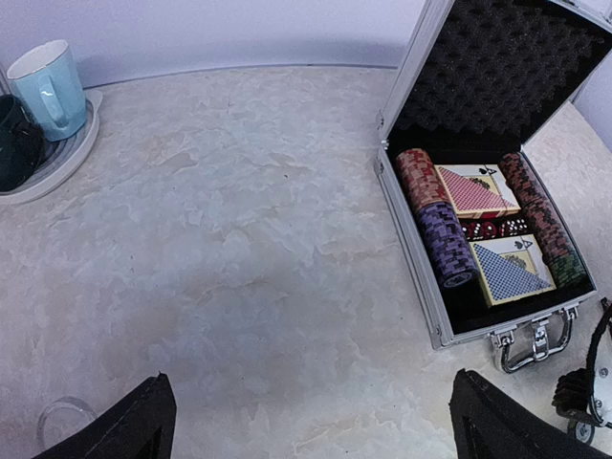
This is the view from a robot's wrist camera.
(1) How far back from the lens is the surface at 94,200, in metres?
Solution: 0.31 metres
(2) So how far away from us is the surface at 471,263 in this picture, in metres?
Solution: 0.25 metres
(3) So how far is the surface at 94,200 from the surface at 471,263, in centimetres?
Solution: 37 centimetres
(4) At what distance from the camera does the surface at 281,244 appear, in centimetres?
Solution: 30 centimetres
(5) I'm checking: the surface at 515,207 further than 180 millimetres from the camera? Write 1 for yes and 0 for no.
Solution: 1
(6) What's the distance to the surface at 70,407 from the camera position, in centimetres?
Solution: 20 centimetres
